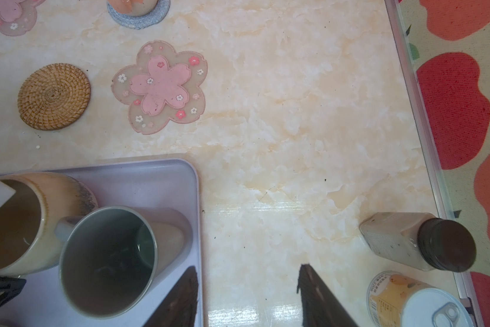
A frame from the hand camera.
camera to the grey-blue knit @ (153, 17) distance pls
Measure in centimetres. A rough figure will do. 35 centimetres
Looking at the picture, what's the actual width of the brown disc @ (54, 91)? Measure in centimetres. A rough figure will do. 11 centimetres
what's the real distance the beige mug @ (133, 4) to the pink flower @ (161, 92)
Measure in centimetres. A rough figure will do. 14 centimetres
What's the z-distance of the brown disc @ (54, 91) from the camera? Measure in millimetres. 313 millimetres
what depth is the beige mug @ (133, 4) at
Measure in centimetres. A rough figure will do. 31 centimetres
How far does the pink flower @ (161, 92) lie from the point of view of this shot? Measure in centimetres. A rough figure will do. 32 centimetres
